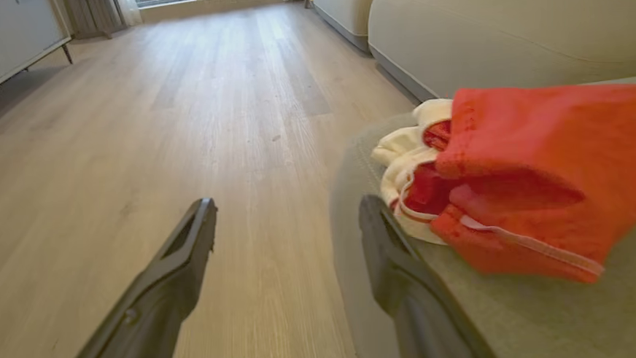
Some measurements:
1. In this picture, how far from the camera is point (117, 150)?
1223 mm
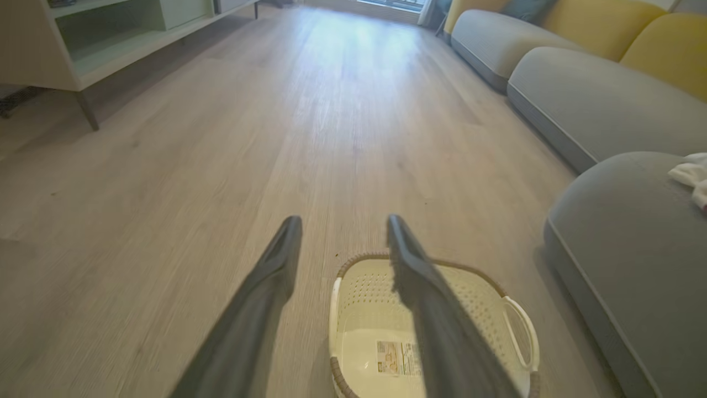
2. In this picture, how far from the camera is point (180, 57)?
1436 mm
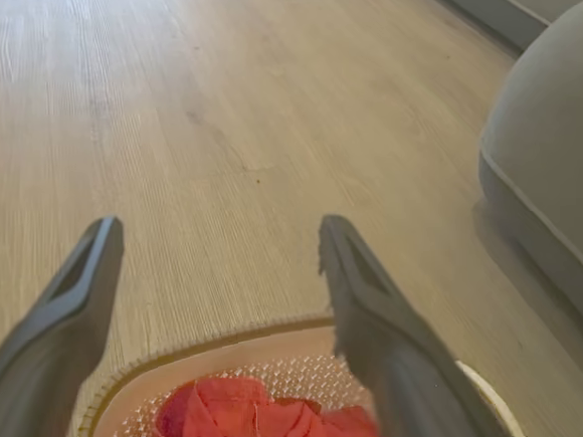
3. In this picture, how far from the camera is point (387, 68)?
1056 mm
